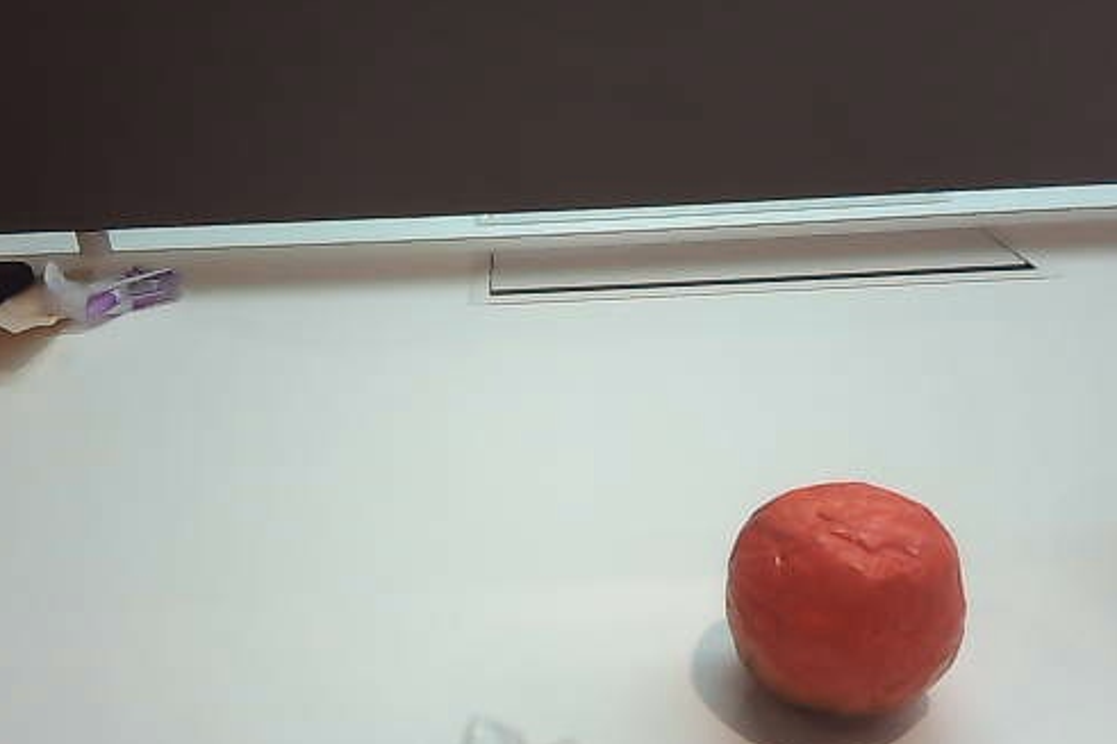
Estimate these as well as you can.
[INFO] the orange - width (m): 0.071
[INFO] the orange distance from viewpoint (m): 0.299
